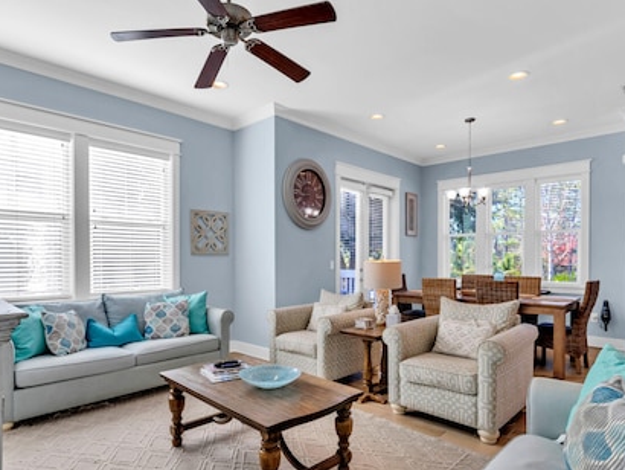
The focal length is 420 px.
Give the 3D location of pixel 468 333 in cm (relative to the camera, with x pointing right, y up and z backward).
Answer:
(117, -74, -307)

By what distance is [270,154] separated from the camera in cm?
481

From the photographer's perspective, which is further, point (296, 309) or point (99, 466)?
point (296, 309)

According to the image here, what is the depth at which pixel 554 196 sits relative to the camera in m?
5.89

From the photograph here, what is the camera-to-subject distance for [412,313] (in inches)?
189

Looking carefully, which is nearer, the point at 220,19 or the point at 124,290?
the point at 220,19

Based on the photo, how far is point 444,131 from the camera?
5.76 metres

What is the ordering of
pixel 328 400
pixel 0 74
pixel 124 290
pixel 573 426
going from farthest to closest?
pixel 124 290 → pixel 0 74 → pixel 328 400 → pixel 573 426

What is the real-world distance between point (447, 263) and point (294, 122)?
3546mm

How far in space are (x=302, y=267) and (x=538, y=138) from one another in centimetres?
382

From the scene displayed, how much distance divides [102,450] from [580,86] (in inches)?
202

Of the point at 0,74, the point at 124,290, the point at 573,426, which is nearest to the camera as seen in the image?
the point at 573,426

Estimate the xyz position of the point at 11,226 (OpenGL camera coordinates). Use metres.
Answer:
(-2.61, 0.06, -3.65)

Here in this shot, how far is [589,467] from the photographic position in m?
1.24

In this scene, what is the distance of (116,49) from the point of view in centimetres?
354

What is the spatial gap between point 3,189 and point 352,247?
13.3ft

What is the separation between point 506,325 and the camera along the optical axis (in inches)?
121

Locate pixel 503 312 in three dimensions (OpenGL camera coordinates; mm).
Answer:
(1447, -591, -3127)

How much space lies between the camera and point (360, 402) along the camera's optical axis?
11.2 ft

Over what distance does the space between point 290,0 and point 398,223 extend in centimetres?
431

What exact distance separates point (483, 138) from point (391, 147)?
1.31 m

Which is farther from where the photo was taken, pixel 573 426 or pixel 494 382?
pixel 494 382

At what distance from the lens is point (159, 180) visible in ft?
15.2
